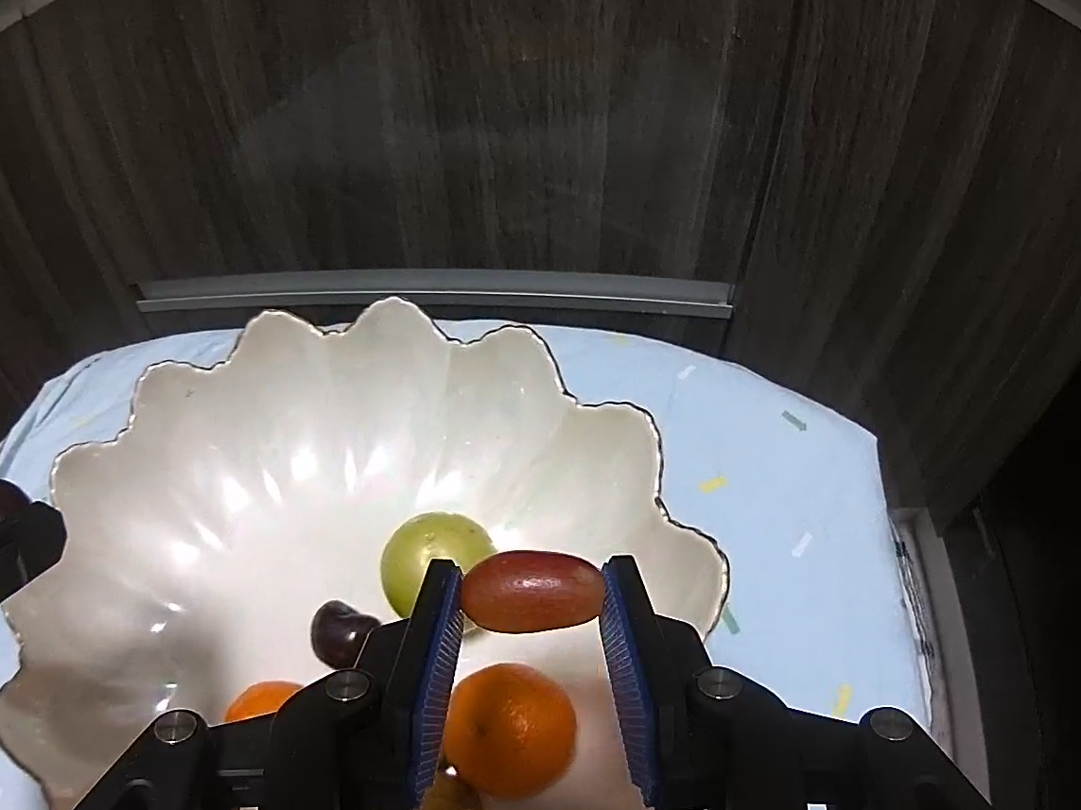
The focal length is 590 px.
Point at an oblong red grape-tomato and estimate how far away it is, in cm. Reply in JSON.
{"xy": [533, 589], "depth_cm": 11.2}
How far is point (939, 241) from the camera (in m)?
0.39
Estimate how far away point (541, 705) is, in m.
0.17
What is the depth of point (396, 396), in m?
0.26
